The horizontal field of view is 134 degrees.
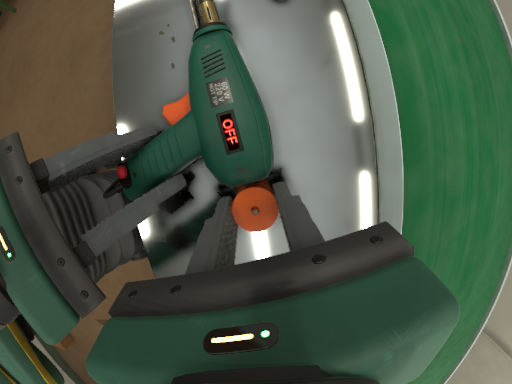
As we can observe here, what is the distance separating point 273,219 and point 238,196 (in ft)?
0.107

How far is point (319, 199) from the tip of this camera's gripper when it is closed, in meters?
0.064

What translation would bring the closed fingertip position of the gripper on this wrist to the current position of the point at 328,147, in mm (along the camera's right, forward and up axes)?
(68, 8, 50)

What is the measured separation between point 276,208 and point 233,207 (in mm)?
33

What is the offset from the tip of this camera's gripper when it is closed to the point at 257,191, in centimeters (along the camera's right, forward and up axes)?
(0.2, -2.0, 0.9)

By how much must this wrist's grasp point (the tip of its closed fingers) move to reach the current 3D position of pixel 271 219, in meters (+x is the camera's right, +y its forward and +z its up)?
(0.013, -0.016, -0.012)

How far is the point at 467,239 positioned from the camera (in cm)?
21.2

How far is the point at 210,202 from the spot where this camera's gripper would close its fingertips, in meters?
0.044

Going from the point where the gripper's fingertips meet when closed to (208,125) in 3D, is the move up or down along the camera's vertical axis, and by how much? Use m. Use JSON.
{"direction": "up", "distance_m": 0.056}

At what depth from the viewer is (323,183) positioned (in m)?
0.200

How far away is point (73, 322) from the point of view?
69mm

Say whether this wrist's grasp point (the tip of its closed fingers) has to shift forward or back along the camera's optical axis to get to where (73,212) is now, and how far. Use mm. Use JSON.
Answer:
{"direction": "forward", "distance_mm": 161}

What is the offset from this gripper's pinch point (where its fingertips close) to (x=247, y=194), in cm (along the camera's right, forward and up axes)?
(-0.6, -2.0, 0.7)

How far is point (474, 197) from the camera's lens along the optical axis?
0.653 feet

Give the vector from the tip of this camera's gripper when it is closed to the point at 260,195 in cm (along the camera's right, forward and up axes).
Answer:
(0.4, -2.0, 0.6)

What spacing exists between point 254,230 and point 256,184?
39 mm

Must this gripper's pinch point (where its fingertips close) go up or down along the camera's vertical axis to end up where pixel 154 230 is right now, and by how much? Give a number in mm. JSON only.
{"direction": "down", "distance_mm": 30}

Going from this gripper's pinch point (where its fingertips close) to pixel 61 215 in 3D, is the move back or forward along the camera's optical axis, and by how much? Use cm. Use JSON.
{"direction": "forward", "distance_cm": 13.1}

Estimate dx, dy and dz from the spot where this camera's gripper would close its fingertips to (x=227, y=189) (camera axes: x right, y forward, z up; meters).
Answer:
(-0.025, 0.013, 0.011)

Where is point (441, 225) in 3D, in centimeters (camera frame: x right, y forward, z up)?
(23.2, 20.4, -4.2)
